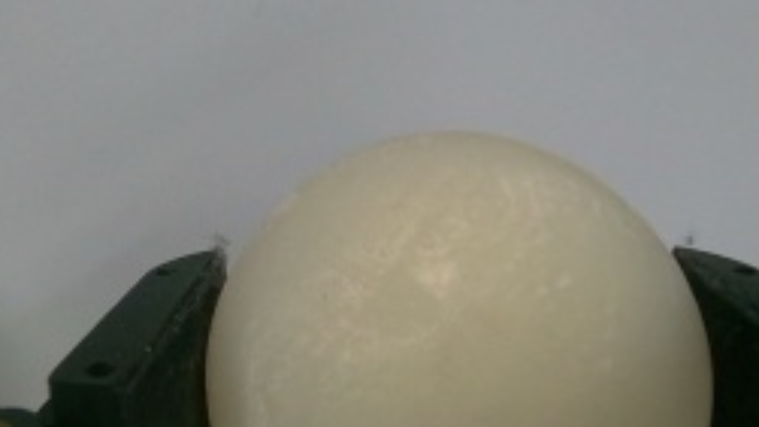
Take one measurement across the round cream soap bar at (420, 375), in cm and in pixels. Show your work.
Real size ≈ 6.0 cm
Edges: (210, 375), (709, 375)
Size in the image = 709 - 210 = 499 px
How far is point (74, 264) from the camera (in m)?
0.172
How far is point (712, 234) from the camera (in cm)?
18.0
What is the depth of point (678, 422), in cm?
7.7
